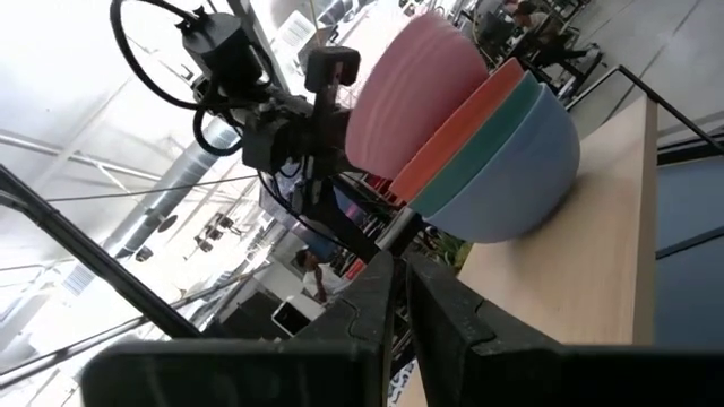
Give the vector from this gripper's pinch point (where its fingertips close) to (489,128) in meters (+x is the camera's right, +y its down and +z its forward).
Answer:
(0.075, -0.073, 0.146)

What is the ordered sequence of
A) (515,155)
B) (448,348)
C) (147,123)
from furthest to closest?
(147,123)
(515,155)
(448,348)

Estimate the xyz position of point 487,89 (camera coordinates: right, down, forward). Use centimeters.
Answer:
(8.4, -8.1, 25.5)

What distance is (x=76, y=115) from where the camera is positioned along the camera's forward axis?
249.8cm

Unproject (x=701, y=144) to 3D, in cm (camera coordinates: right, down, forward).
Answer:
(40.6, -7.5, 43.7)

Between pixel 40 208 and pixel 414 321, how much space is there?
0.977m

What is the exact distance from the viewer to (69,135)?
8.389 ft

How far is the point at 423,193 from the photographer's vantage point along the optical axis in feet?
0.985

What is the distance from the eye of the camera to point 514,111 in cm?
25.3

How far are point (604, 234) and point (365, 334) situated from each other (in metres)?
0.209

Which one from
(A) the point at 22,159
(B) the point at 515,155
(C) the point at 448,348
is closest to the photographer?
(C) the point at 448,348

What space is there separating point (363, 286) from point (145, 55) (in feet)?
10.651

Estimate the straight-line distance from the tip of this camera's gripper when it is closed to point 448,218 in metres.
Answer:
0.204

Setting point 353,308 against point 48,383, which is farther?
point 48,383

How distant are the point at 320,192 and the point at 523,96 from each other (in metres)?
0.269

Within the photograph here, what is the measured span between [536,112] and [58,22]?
2.740 meters

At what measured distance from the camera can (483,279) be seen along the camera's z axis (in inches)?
12.91

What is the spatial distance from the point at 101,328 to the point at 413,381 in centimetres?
411.3

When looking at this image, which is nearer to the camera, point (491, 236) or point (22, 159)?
point (491, 236)

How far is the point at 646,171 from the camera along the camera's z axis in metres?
0.224

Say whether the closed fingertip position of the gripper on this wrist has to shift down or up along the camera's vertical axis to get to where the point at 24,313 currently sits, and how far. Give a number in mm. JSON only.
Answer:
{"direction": "down", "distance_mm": 961}

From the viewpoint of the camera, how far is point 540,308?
0.722 feet

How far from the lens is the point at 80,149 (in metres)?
2.711

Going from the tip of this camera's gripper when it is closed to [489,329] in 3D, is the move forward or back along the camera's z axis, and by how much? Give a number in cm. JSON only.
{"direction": "back", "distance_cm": 4.9}

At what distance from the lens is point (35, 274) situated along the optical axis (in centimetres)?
324.4

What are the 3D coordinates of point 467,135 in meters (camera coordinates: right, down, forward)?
(0.072, -0.051, 0.262)

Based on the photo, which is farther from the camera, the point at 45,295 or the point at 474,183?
the point at 45,295
